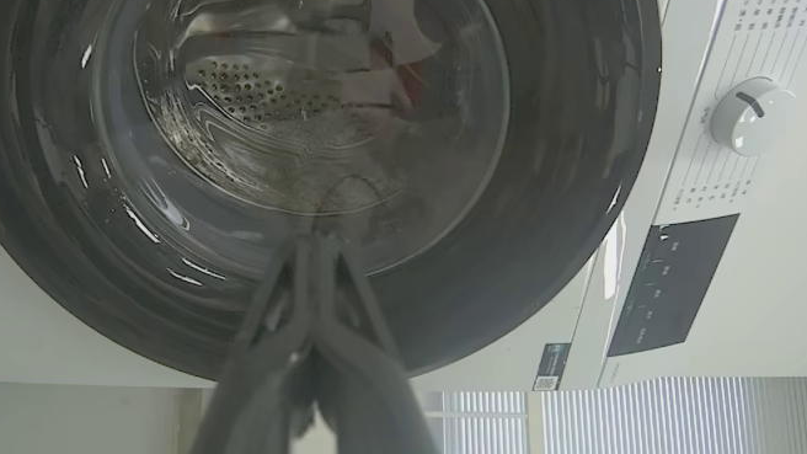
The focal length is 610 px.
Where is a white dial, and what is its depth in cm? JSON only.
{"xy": [751, 118], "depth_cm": 44.9}
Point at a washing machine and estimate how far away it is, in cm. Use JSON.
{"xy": [411, 16], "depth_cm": 43.4}
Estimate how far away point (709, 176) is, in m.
0.493
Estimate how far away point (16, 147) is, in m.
0.432
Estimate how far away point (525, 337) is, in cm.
57.2
